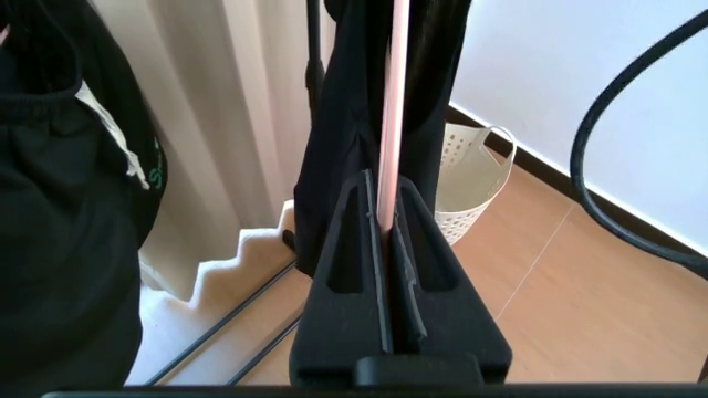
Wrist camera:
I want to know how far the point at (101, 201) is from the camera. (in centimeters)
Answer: That's 41.4cm.
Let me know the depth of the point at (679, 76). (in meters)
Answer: It's roughly 1.033m from the lens.
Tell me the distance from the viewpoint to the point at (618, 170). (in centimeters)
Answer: 131.3cm.
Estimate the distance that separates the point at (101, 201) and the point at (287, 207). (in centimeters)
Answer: Straight line: 95.2cm.
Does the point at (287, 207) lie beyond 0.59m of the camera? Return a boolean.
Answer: true
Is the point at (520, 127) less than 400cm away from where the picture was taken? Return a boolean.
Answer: true
